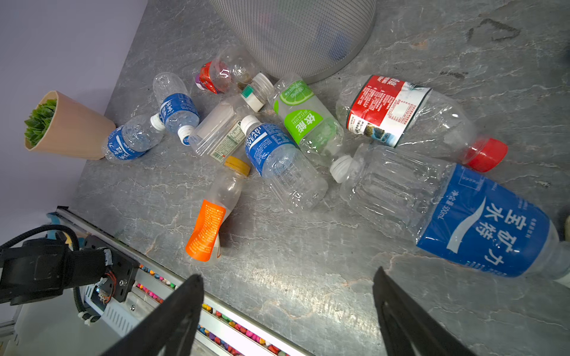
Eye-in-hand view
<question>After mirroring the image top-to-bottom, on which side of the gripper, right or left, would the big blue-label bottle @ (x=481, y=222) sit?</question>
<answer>Right.</answer>
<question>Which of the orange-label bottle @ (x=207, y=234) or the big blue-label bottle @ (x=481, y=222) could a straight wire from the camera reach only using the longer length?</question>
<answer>The orange-label bottle.</answer>
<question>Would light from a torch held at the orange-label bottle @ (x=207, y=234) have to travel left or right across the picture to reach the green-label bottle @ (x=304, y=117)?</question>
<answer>Right.</answer>
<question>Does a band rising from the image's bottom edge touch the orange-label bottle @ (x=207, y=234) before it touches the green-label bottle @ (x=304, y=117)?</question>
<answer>Yes.</answer>
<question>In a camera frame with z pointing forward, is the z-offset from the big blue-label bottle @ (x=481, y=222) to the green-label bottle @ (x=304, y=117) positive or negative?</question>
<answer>Positive.</answer>
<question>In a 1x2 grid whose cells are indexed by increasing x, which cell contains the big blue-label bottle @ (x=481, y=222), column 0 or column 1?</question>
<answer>Column 1.</answer>
